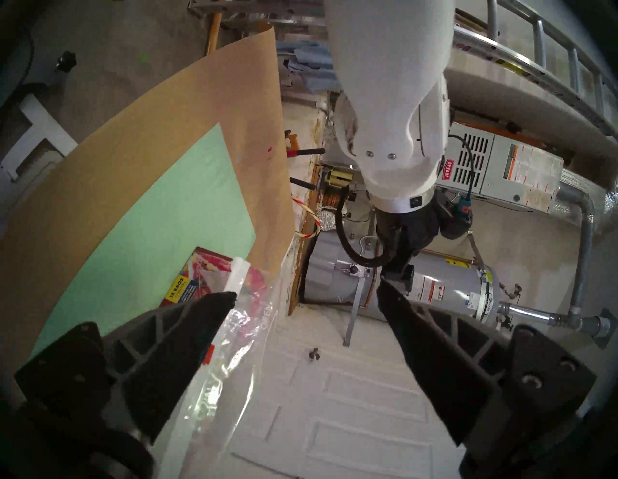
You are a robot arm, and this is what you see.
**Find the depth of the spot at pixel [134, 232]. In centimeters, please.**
about 17 centimeters

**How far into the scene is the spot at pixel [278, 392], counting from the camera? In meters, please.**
about 1.20 meters

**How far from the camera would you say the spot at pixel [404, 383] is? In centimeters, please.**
about 137 centimeters

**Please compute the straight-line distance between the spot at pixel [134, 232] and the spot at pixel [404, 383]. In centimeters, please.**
about 171 centimeters

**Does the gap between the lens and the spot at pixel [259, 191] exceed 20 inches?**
no

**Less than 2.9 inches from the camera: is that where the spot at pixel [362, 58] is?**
no

